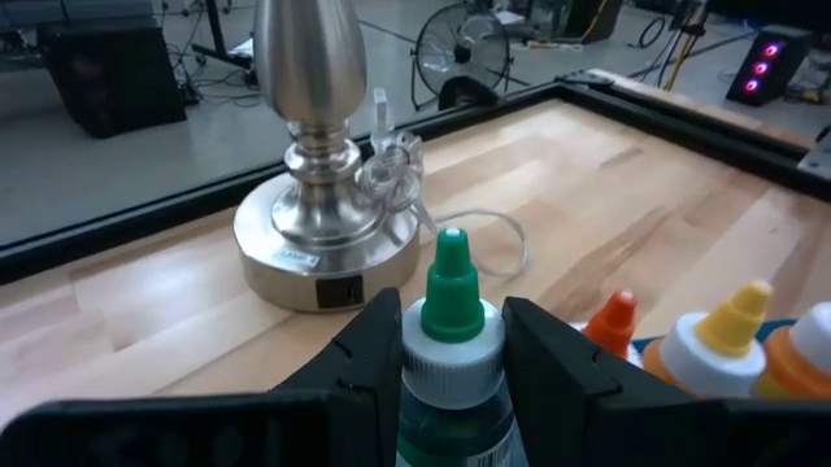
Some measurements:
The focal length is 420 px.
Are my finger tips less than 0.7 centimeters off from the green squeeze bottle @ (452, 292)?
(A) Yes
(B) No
(B)
